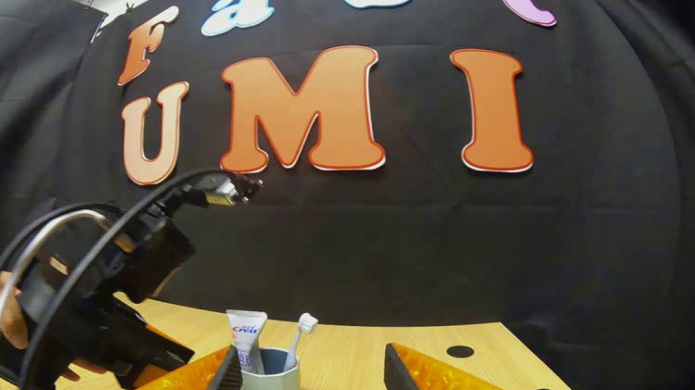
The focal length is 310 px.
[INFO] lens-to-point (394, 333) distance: 0.530m
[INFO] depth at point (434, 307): 0.567m
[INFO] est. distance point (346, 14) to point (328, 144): 0.374m
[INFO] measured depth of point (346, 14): 0.575m
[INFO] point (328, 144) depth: 0.570m
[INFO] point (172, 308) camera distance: 0.625m
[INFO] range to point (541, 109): 0.511m
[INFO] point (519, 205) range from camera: 0.529m
